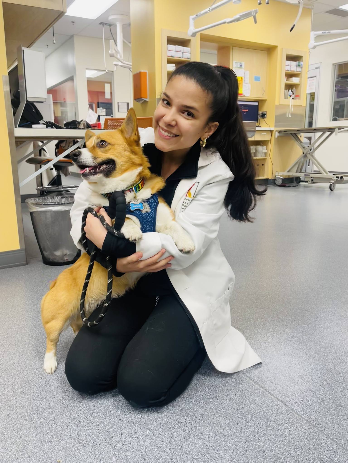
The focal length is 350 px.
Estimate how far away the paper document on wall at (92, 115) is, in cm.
303.1
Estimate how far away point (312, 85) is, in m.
8.492
